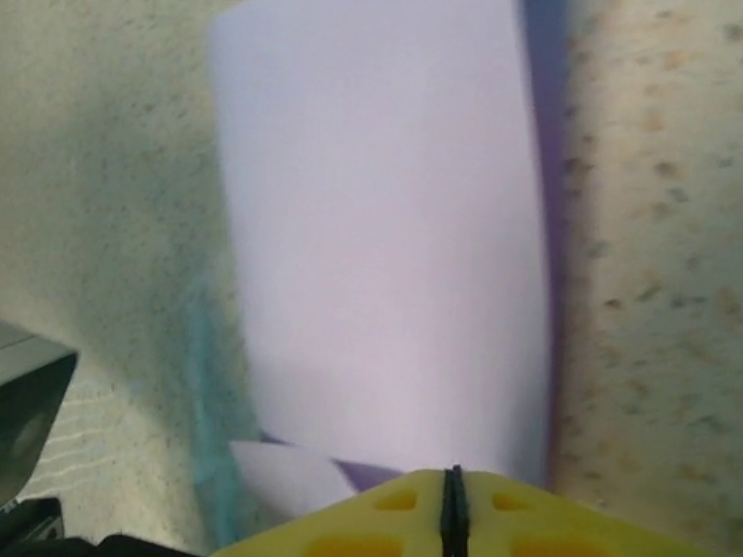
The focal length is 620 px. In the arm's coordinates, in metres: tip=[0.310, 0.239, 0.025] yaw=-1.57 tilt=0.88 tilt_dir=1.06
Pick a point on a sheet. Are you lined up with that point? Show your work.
Sheet: at (380, 204)
Going straight down, the gripper lands at: (523, 470)
Gap right in the picture ≈ -0.031 m
Gap up in the picture ≈ 0.046 m
Picture right, in the arm's axes = (cos(yaw), sin(yaw)) = (cos(-1.57), sin(-1.57)) = (0.001, -1.000)
Picture up, in the arm's axes = (-sin(yaw), cos(yaw)) = (1.000, 0.001)
Move = gap right × picture right + gap up × picture up = -0.031 × (0.001, -1.000) + 0.046 × (1.000, 0.001) = (0.046, 0.031) m
Goal = tip + move = (0.310, 0.239) + (0.046, 0.031) = (0.356, 0.270) m
Length of the move = √(0.046² + 0.031²) = 0.055 m
Lined up (within 0.02 m)? 0.055 ≥ 0.02, so no
